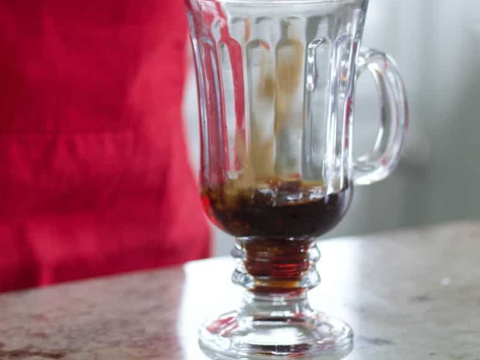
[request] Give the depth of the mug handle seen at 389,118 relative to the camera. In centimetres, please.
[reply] 64.5 cm
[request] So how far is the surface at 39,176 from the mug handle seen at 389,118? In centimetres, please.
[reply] 18.8 cm
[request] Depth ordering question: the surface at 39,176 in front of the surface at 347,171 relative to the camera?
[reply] No
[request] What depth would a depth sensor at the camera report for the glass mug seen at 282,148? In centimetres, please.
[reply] 59.5 cm
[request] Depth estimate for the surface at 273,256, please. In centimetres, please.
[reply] 61.1 cm
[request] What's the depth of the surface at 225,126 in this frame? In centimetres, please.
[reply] 60.8 cm
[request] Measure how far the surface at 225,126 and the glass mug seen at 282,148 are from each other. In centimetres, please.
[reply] 2.6 cm
